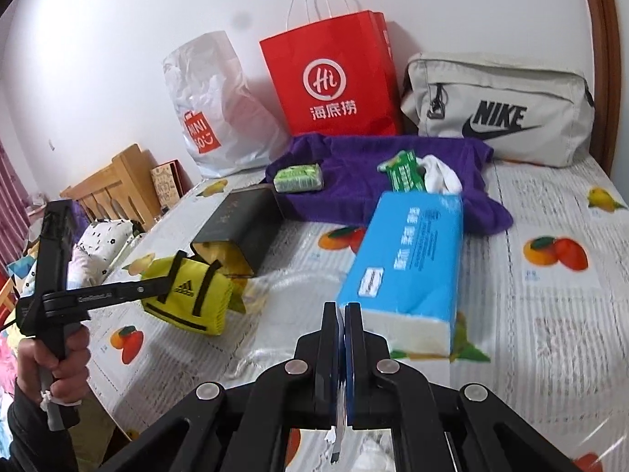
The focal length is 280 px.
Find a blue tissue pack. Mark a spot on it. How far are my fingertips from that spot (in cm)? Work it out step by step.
Where the fingertips would meet: pixel (344, 315), depth: about 12.9 cm
Blue tissue pack: pixel (403, 275), depth: about 20.6 cm
Forward = object depth - fingertip depth = 20.6 - 12.9 = 7.7 cm
Right of the fingertips: about 4.5 cm
Down from the fingertips: about -0.9 cm
Straight-line distance = sqrt(forward^2 + right^2 + down^2) = sqrt(7.7^2 + 4.5^2 + (-0.9)^2) = 9.0 cm
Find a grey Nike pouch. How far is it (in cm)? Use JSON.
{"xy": [533, 111], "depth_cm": 34.3}
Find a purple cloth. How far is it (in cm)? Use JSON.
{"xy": [362, 150], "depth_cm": 50.4}
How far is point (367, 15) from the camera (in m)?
0.373
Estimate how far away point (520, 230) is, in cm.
28.4
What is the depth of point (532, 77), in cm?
33.2
